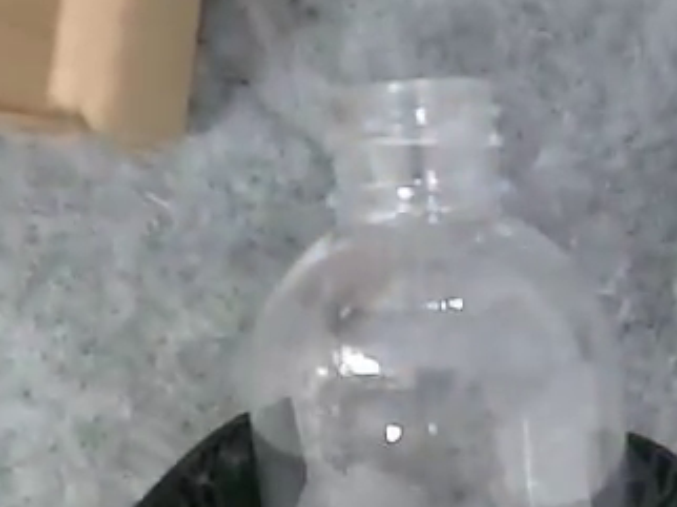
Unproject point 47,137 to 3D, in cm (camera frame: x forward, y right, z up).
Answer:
(13.5, -3.9, 1.5)

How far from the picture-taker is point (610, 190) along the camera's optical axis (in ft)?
0.449

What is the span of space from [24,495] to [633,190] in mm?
98

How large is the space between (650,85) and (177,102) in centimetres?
6.7

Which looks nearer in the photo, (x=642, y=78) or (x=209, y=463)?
(x=209, y=463)

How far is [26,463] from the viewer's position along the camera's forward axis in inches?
5.46

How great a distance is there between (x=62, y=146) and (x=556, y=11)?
7.1 cm

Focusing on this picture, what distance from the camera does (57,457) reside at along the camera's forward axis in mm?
139

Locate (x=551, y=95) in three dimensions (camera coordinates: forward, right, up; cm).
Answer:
(13.5, 3.1, 2.3)

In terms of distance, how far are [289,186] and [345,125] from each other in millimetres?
12

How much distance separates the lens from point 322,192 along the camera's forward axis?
0.136 metres

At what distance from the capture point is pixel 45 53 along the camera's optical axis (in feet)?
0.431

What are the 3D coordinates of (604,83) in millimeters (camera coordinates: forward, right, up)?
(136, 39, 25)

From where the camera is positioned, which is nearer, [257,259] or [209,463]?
[209,463]

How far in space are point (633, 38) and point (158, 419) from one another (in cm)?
8.7

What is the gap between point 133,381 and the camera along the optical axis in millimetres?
138

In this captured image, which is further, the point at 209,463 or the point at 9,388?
the point at 9,388

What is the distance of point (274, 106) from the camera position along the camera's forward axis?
0.135 metres

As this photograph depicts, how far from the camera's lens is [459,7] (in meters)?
0.134

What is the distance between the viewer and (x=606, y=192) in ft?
0.449

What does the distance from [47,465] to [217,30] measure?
0.065 metres
